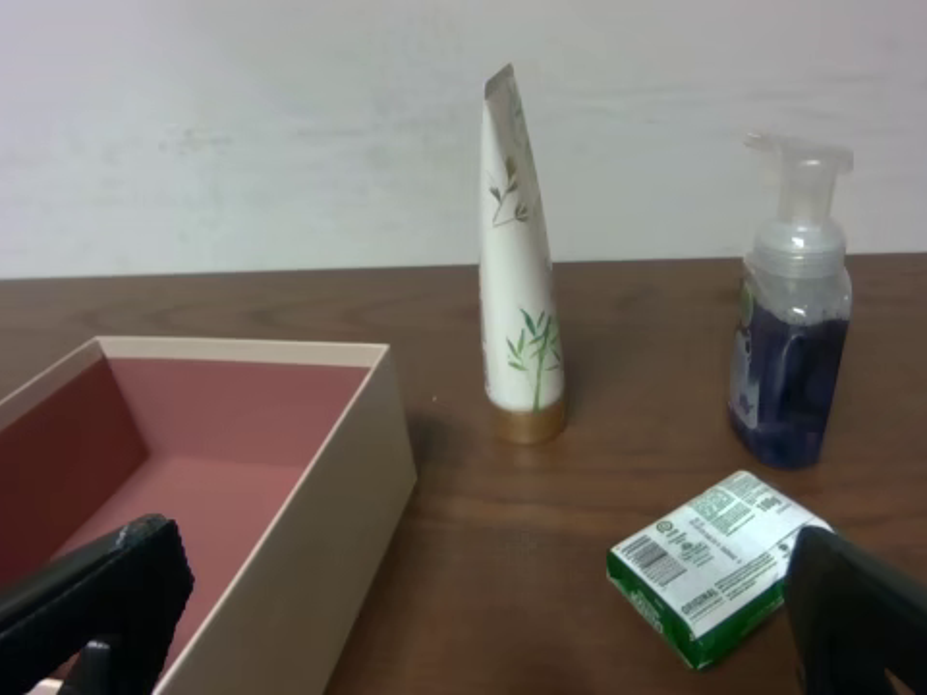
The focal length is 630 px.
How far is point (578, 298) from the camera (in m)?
0.543
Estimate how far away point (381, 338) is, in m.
0.517
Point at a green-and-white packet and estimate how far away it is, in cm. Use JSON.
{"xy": [700, 566], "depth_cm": 26.0}
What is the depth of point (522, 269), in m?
0.332
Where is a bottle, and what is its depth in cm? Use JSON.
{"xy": [798, 282], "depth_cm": 30.1}
